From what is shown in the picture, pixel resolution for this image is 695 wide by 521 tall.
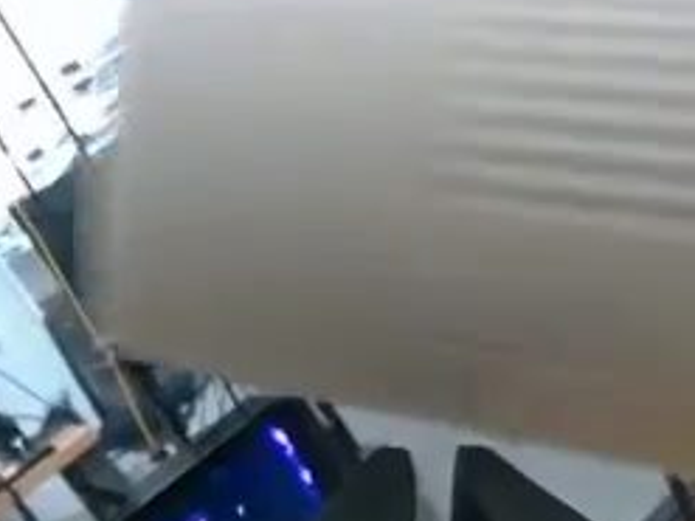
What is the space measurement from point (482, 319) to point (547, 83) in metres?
0.027

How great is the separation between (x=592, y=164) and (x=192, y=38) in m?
0.048

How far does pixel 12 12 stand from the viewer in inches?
134.85

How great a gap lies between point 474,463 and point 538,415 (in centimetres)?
1.6

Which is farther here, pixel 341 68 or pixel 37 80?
pixel 37 80

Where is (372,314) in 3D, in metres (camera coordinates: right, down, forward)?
(0.003, 0.006, 0.106)

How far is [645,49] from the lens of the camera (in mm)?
98

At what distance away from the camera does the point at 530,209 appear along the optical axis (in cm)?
9.9

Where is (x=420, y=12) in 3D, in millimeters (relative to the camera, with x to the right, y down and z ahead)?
(8, -28, 105)

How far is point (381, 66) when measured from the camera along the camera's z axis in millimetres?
104

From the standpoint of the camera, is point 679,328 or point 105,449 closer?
point 679,328

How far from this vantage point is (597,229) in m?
0.098

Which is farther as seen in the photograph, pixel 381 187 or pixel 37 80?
pixel 37 80

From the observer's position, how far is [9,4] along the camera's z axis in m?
3.423

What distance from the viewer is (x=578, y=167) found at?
98mm

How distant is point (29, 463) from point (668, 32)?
102.76 inches

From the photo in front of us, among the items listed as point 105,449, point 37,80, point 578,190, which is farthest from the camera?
point 37,80

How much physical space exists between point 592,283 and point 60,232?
2786 millimetres

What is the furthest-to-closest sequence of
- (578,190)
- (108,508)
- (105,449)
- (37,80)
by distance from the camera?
(37,80), (105,449), (108,508), (578,190)

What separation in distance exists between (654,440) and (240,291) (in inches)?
2.11

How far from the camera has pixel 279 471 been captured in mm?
2333

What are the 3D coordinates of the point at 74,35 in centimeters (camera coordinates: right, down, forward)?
(-102.7, -84.0, 350.4)

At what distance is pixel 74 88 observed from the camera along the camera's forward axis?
3.478m
